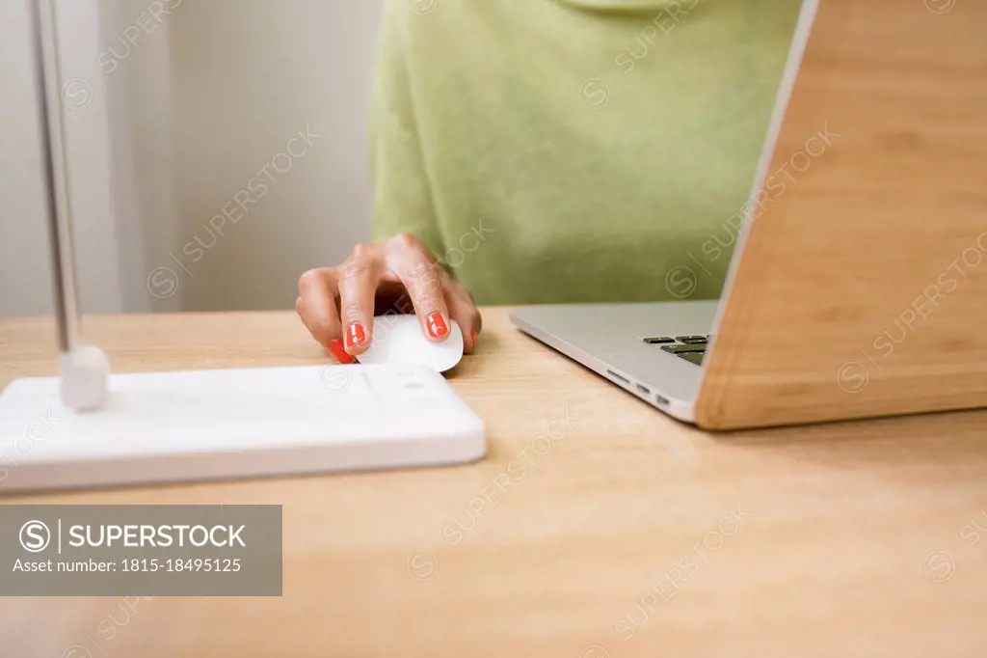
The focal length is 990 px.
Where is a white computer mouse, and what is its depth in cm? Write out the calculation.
Pixel: (412, 343)
Opposite edges: (371, 340), (462, 350)
Size in pixels = sqrt((462 - 371)^2 + (350 - 340)^2) = 92 px
True size: about 5.6 cm
Distance from the camera = focal length * true size / size in pixels = 990 * 5.6 / 92 = 60.3 cm
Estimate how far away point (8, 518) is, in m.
0.409
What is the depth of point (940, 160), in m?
0.443
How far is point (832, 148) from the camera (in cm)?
42.8
